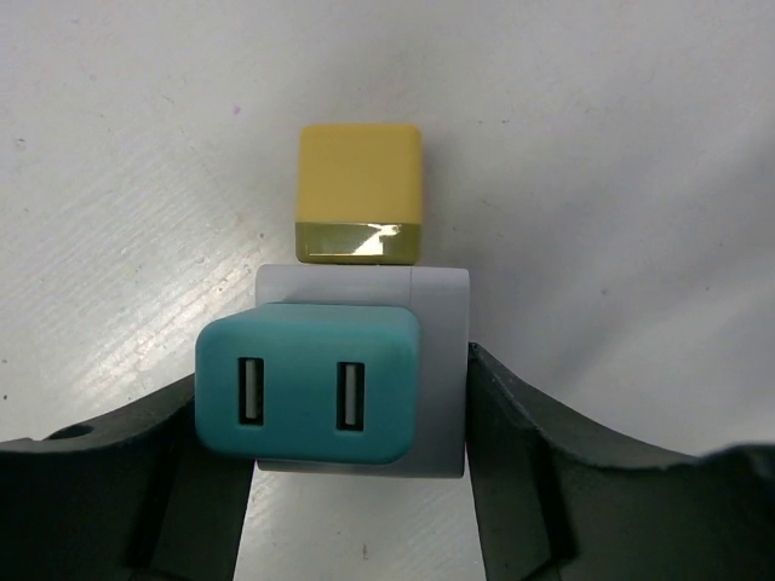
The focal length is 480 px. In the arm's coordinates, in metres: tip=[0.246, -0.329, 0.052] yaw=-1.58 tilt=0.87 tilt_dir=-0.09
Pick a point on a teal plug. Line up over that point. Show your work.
Teal plug: pixel (303, 381)
Where the gripper would land: (366, 349)
Offset right in the picture ≈ -0.015 m
Offset up in the picture ≈ 0.003 m
Picture right, in the arm's axes = (cos(yaw), sin(yaw)) = (cos(-1.58), sin(-1.58)) = (-0.009, -1.000)
Picture up, in the arm's axes = (-sin(yaw), cos(yaw)) = (1.000, -0.009)
Move = offset right × picture right + offset up × picture up = -0.015 × (-0.009, -1.000) + 0.003 × (1.000, -0.009) = (0.003, 0.015) m
Goal = tip + move = (0.246, -0.329) + (0.003, 0.015) = (0.249, -0.314) m
Length of the move = √(0.003² + 0.015²) = 0.015 m
Lined up to begin with (within 0.02 m)? 0.015 < 0.02, so yes
